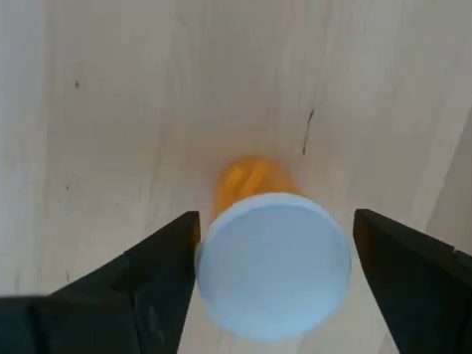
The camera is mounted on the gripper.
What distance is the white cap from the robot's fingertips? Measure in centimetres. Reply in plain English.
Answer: 2.4 cm in a straight line.
